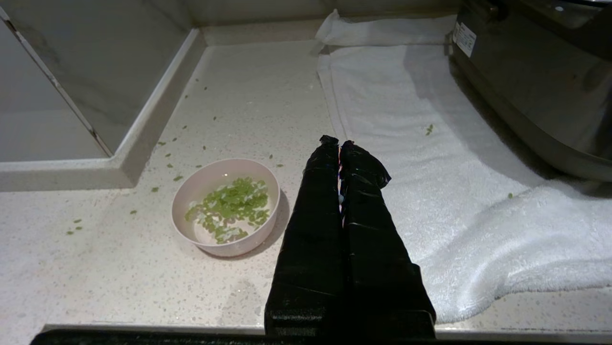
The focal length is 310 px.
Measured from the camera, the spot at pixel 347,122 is 482 millimetres away.
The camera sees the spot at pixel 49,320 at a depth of 316 millimetres.
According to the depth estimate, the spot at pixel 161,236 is 373 millimetres from the camera.
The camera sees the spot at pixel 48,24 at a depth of 322 millimetres.
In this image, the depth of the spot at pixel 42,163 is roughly 412 millimetres.
